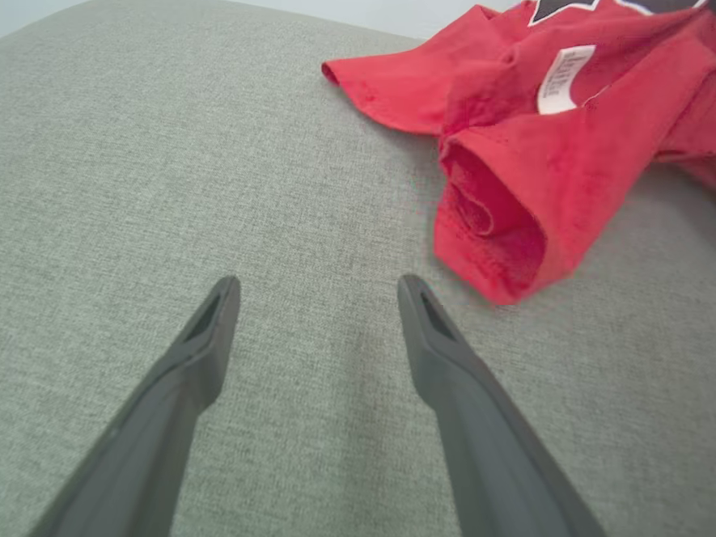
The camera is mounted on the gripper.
The spot at (399,186) lies at roughly 196 mm from the camera.
Of the spot at (595,283) and the spot at (228,8), the one farther from the camera is the spot at (228,8).
The 3D distance between the spot at (228,8) and the spot at (399,186) comes to 278 mm.
From the look of it, the spot at (325,230) is 171 mm from the camera.
Between the spot at (483,154) and the spot at (443,507), the one lying at greater depth is the spot at (483,154).
In camera coordinates, the spot at (359,133) has a depth of 219 mm.
